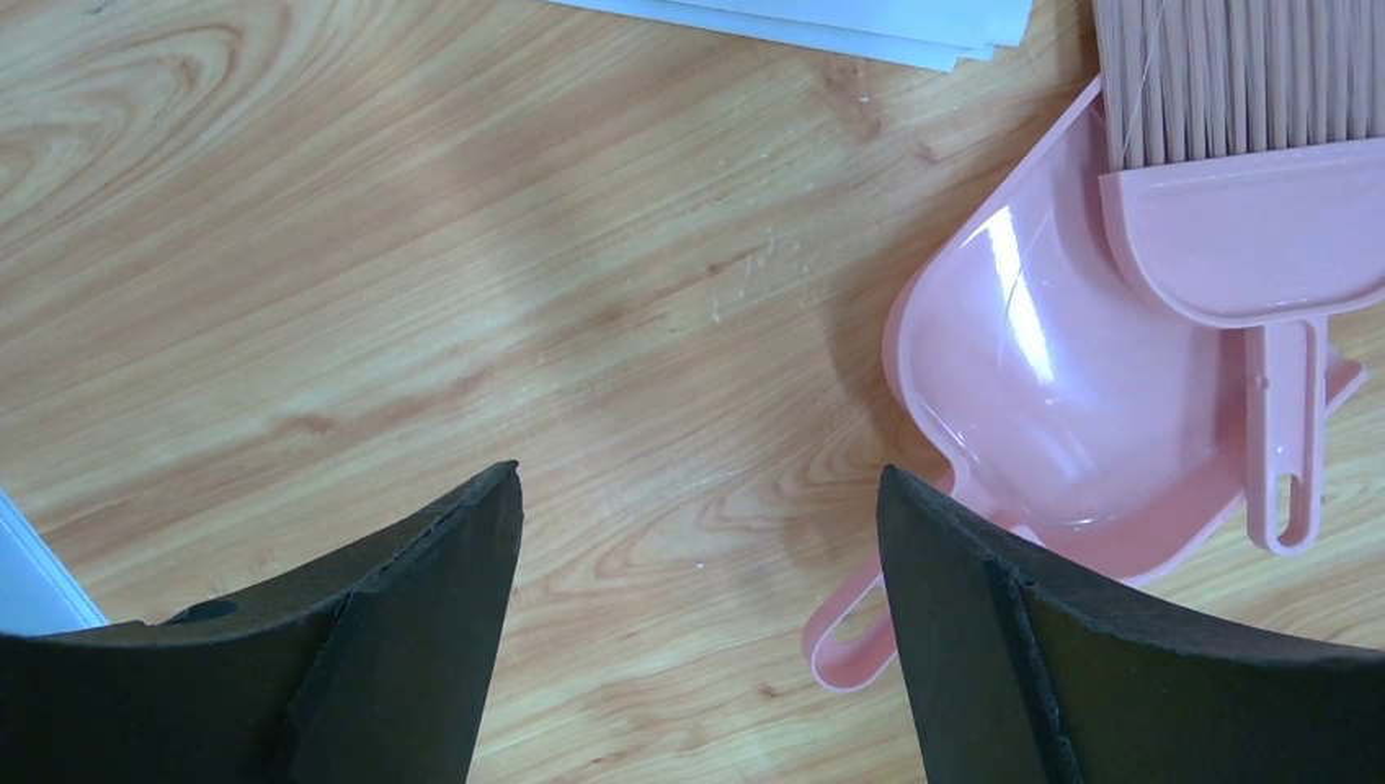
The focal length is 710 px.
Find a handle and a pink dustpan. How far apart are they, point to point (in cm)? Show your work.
Handle: at (1286, 347), depth ≈ 22.5 cm
Pink dustpan: at (1070, 391), depth ≈ 24.8 cm
Difference in the image plane ≈ 6.0 cm
Depth difference = 24.8 - 22.5 = 2.3 cm
Straight-line distance = √(difference in the image plane² + depth difference²) = √(6.0² + 2.3²) = 6.4 cm
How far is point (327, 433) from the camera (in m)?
0.245
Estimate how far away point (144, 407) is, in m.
0.240
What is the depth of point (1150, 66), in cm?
20.3
